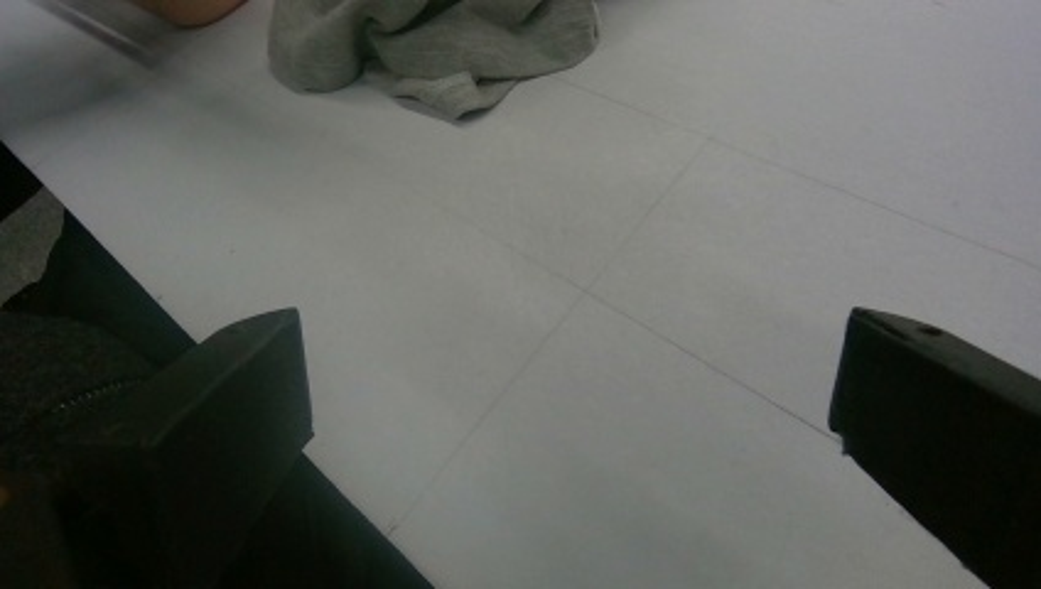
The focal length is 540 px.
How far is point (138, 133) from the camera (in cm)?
29.8
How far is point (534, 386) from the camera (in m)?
0.19
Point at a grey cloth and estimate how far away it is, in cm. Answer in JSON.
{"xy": [445, 52], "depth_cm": 25.9}
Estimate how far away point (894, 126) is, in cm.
21.9
